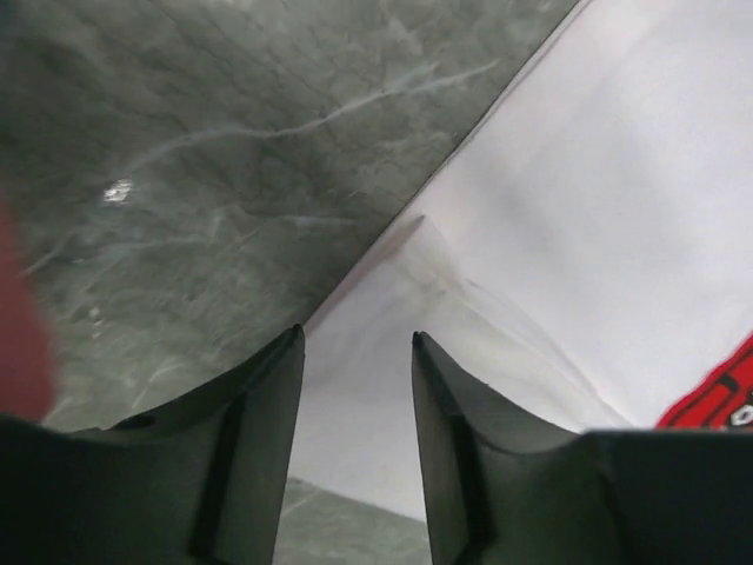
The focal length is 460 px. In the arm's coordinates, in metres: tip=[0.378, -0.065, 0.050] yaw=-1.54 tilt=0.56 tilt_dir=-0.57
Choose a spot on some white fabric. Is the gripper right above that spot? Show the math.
White fabric: at (577, 261)
Where the gripper would land: (332, 299)
Error right in the image ~ 0.110 m
Error up in the image ~ 0.005 m
Image right, in the arm's axes = (cos(yaw), sin(yaw)) = (cos(-1.54), sin(-1.54)) = (0.031, -1.000)
Image up, in the arm's axes = (-sin(yaw), cos(yaw)) = (1.000, 0.031)
Move = error right * image right + error up * image up = 0.110 * (0.031, -1.000) + 0.005 * (1.000, 0.031) = (0.008, -0.110) m
New position = tip + move = (0.378, -0.065) + (0.008, -0.110) = (0.386, -0.175) m
Length of the move = sqrt(0.008**2 + (-0.110)**2) = 0.110 m
Lined up (within 0.02 m)? 0.110 >= 0.02, so no
